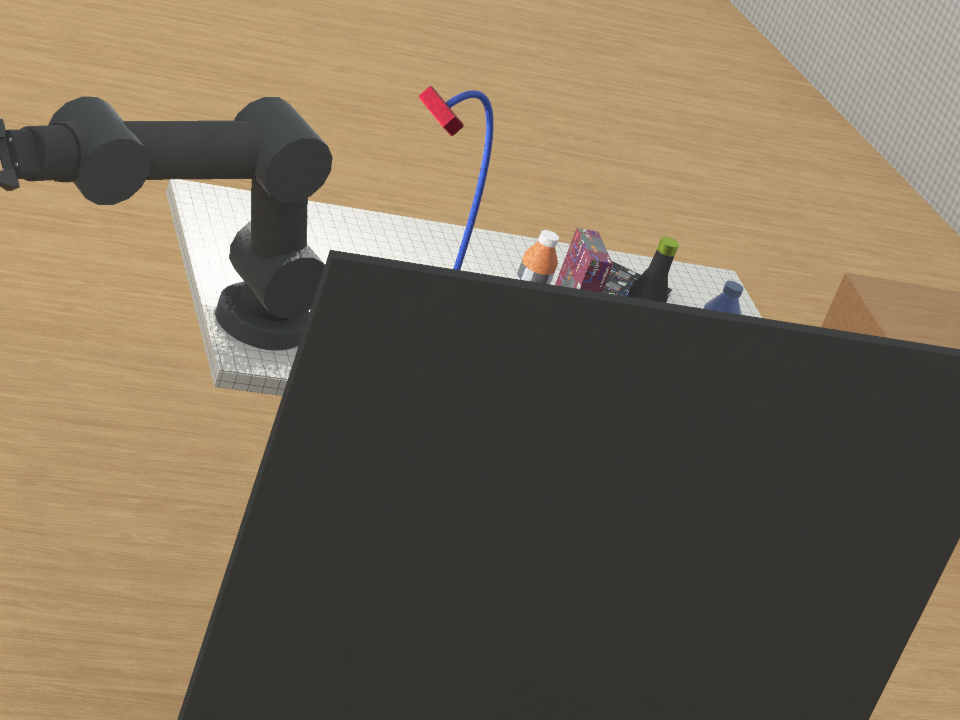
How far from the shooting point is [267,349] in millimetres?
3611

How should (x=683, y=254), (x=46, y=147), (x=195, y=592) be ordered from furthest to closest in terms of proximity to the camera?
(x=683, y=254), (x=195, y=592), (x=46, y=147)

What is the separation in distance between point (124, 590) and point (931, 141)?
353.1cm

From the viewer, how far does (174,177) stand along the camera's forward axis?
3.42 m

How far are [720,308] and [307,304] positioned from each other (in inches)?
26.97

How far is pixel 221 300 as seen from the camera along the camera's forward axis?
362.7 centimetres

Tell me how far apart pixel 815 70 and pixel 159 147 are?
467.5cm

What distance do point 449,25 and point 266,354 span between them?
3.81 metres

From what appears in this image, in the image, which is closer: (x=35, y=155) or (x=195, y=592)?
(x=35, y=155)

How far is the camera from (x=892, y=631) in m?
3.64

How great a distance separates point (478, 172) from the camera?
255.74 inches

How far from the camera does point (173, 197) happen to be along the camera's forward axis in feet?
12.89

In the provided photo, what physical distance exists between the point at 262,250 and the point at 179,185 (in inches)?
17.74

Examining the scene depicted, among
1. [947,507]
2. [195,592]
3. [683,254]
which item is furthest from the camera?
[683,254]

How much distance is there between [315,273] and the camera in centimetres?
358.2

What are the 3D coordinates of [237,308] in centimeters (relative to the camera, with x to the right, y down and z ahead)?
(-35.3, -7.5, 361.7)

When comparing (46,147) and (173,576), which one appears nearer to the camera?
(46,147)

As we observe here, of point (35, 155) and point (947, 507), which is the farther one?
point (947, 507)

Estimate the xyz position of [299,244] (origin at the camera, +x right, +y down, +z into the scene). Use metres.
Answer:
(-0.258, -0.165, 3.559)

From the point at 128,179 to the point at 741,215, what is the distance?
11.843 ft

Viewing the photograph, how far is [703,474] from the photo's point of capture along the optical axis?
3.39 meters

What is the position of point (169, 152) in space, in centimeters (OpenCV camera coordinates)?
(-42.4, -28.3, 339.2)

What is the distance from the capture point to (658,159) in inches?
272.80
